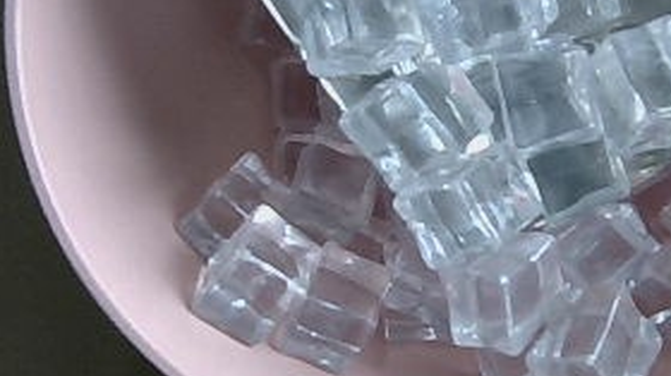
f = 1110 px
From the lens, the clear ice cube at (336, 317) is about 27.8 cm away.
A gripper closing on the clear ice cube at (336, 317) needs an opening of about 2.0 cm.
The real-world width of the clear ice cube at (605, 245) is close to 2.3 cm.
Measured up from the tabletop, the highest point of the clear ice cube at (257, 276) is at 7.2 cm.
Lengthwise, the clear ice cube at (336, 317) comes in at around 2.9 cm.
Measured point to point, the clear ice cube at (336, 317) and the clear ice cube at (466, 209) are 5.0 cm apart.
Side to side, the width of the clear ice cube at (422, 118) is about 2.9 cm.
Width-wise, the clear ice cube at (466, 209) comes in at 2.8 cm.
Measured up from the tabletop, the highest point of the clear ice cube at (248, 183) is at 5.4 cm.
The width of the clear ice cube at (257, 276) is 3.1 cm.
